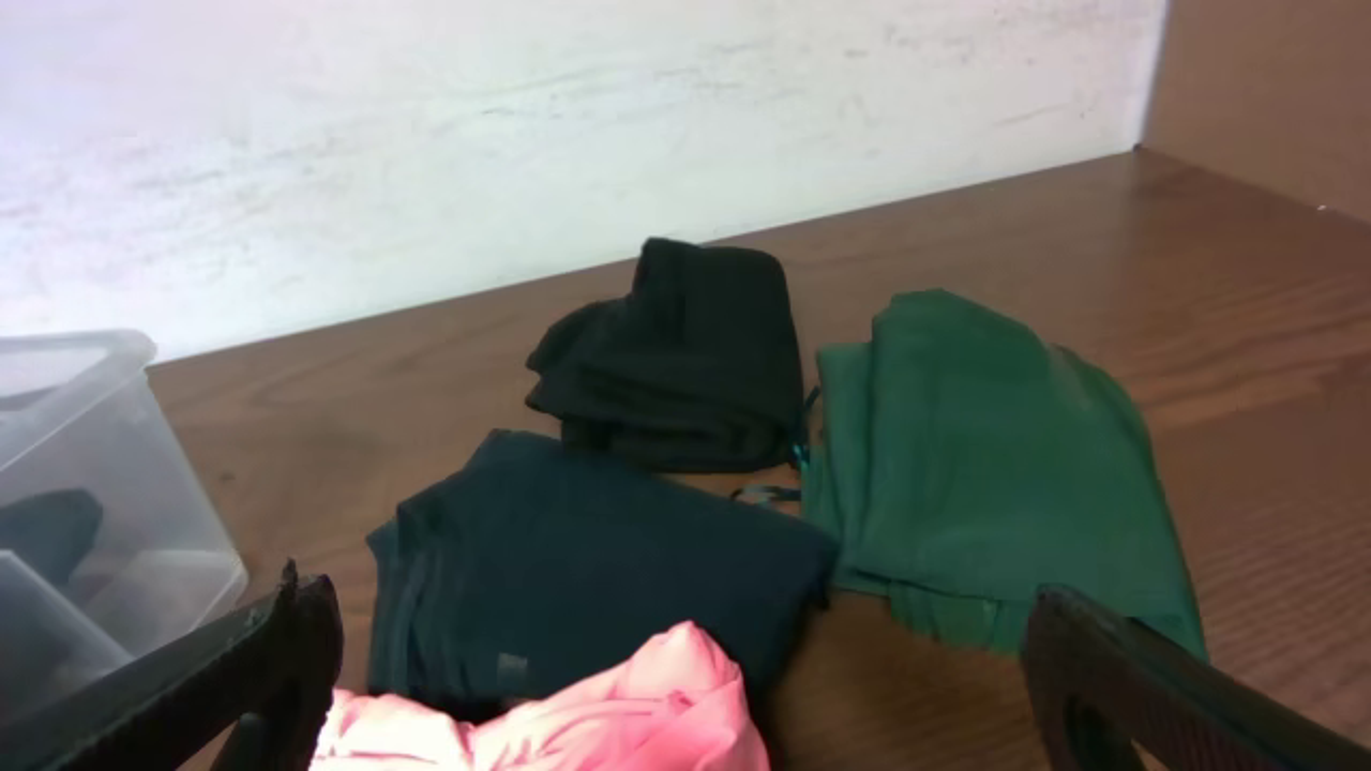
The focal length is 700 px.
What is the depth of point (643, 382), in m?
0.346
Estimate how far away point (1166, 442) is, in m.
0.334
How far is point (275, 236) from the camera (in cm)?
56.9
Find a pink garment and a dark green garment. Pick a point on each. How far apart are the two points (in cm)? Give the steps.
Pink garment: pixel (650, 716), depth ≈ 20.6 cm
Dark green garment: pixel (982, 489), depth ≈ 26.2 cm
Offset across the image ≈ 13.7 cm
Depth offset = 26.2 − 20.6 = 5.6 cm
Distance = √(offset across the image² + depth offset²) = √(13.7² + 5.6²) = 14.8 cm
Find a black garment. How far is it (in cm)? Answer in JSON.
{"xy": [669, 363], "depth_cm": 35.7}
